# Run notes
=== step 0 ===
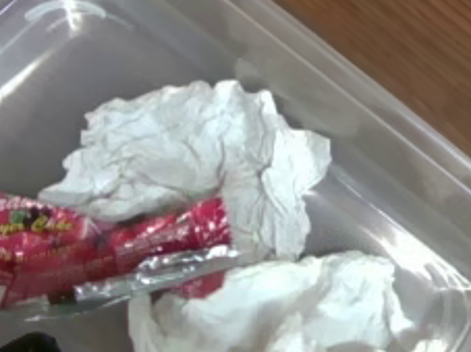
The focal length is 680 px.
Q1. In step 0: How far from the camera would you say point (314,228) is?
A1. 35.5 cm

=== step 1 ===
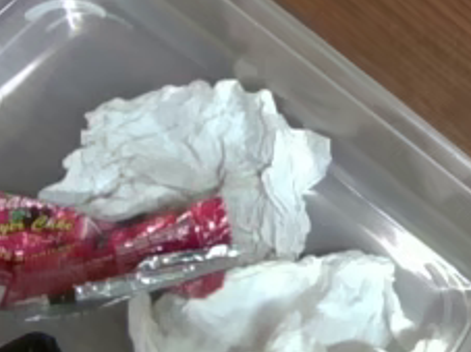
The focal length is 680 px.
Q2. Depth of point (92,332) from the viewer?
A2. 34.6 cm

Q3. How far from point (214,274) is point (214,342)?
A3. 3.3 cm

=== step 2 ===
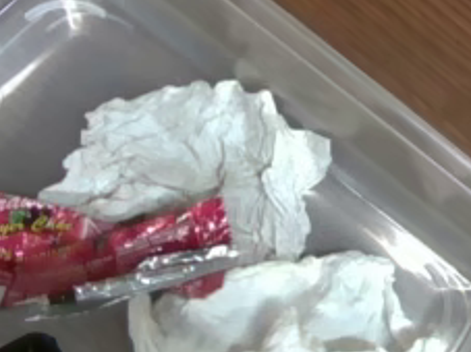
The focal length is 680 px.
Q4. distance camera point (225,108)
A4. 34.5 cm

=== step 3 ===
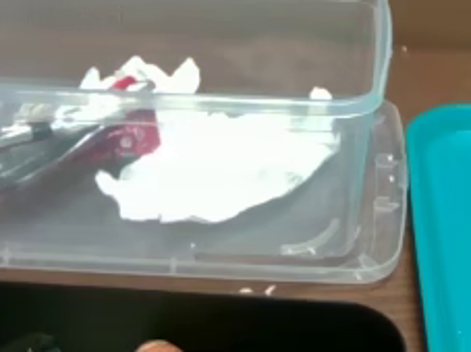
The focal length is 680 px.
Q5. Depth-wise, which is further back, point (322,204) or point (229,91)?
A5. point (229,91)

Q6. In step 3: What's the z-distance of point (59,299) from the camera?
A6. 30.1 cm

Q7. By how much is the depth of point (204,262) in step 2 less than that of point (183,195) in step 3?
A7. 4.8 cm

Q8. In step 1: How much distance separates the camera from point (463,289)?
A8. 35.3 cm

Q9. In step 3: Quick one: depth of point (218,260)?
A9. 35.9 cm

